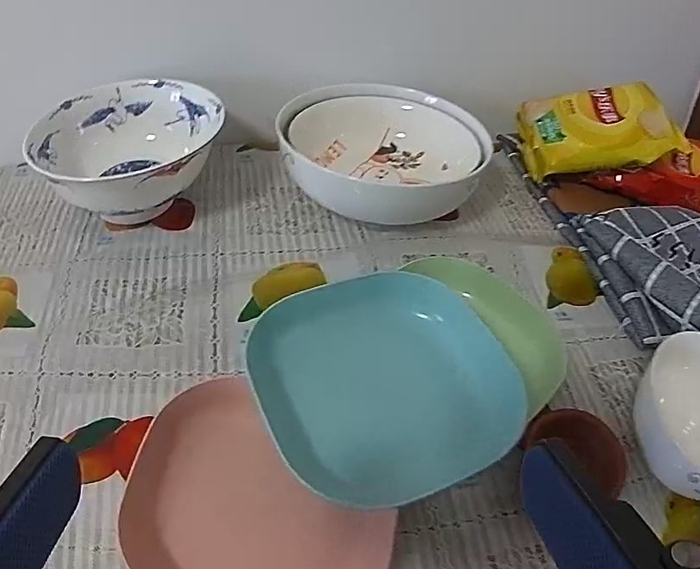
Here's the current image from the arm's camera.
Q1. Compare the depth of the spot at pixel (42,14) and the pink plate at (243,529). Which is farther? Answer in JSON.
A1. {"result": "spot at pixel (42,14)"}

Q2. Is the blue-patterned bowl at (127,155) farther from the camera than the blue plate at (385,387)? Answer in JSON.
A2. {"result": true}

Q3. Say whether the spot at pixel (133,493) is located less than 0.5 metres from the camera that shot this. Answer in JSON.
A3. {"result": true}

Q4. In the actual world, the green plate at (509,314) is how far from the blue plate at (385,387) in m? Answer in JSON.
A4. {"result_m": 0.134}

Q5. Looking at this photo, what's the depth of the green plate at (509,314) in m? Answer in JSON.
A5. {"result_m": 0.387}

Q6. Order the spot at pixel (319,442) and the spot at pixel (609,546) by distance to the camera: which is closest? Answer in JSON.
A6. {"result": "spot at pixel (609,546)"}

Q7. How far apart, point to point, are the blue-patterned bowl at (127,155) and the pink plate at (243,529) in m? Answer in JSON.
A7. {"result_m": 0.379}

Q8. The spot at pixel (354,262) and the spot at pixel (235,260): distance in m? Answer in JSON.
A8. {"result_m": 0.096}

